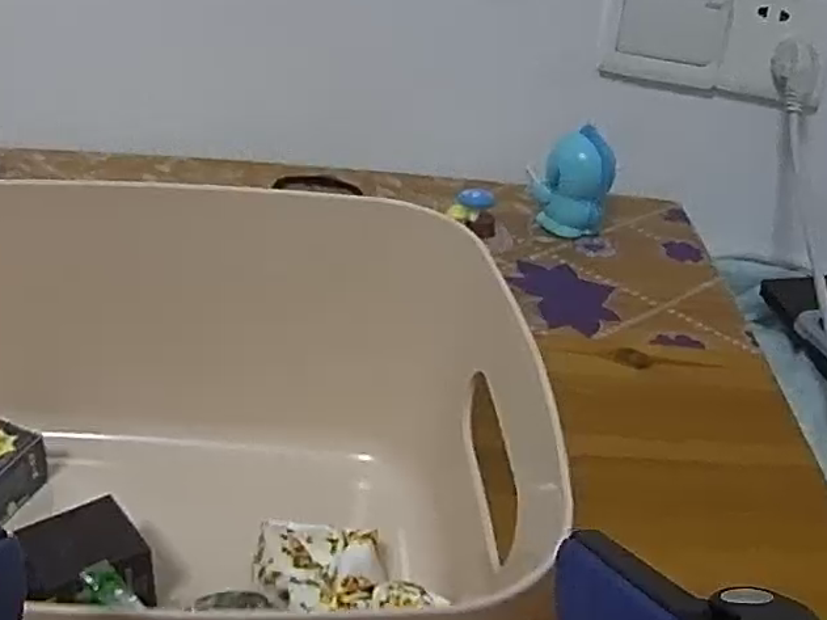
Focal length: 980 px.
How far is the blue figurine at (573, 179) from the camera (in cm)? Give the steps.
Physical span ≈ 7.6 cm
Edge pixels: (557, 237), (589, 124)
Apparent span = √((589 − 557)² + (237 − 124)²) = 117 px
Depth = focal length × physical span / apparent span = 980 × 7.6 / 117 = 63.7 cm
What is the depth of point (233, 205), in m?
0.371
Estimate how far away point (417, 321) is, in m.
0.377
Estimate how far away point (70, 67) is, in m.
0.670
